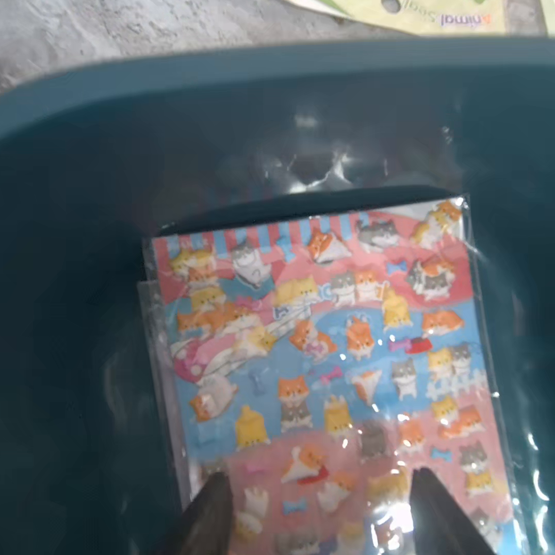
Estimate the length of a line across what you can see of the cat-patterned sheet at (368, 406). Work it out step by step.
Real size ≈ 10.2 cm
Edge pixels: (173, 433), (489, 390)
Size in pixels = √((489 − 173)² + (433 − 390)²) = 319 px
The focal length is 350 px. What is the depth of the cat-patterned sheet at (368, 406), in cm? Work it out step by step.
Distance = focal length × real size ÷ size in pixels = 350 × 10.2 ÷ 319 = 11.2 cm
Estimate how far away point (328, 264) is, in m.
0.114
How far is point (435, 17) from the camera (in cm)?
13.1
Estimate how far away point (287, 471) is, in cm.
10.9
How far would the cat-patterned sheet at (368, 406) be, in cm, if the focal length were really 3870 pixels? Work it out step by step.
Distance = focal length × real size ÷ size in pixels = 3870 × 10.2 ÷ 319 = 123.7 cm
